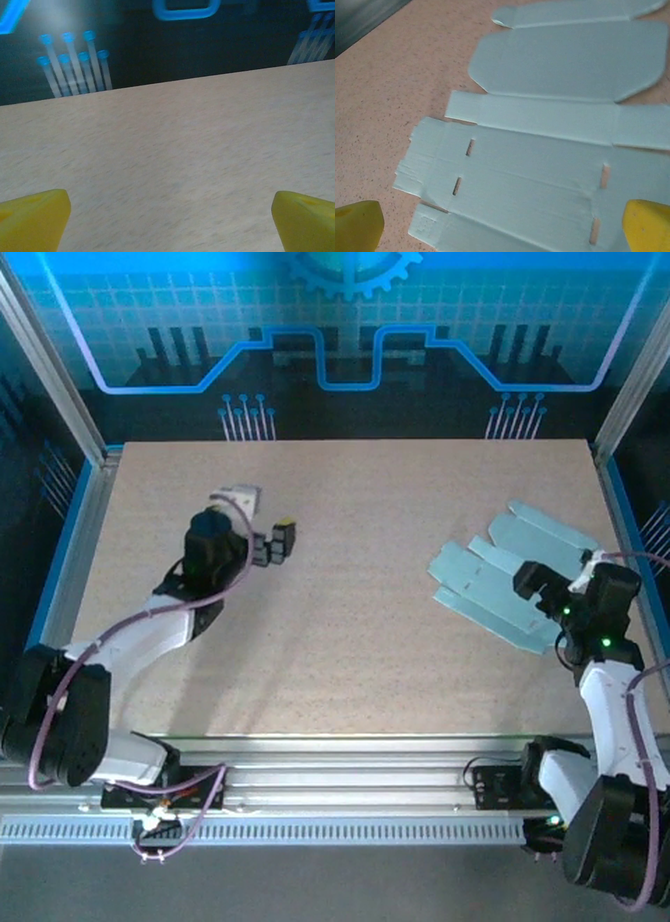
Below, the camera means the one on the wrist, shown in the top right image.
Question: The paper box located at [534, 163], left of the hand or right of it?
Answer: Looks like right.

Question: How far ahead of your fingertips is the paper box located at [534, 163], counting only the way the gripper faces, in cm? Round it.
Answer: Approximately 13 cm.

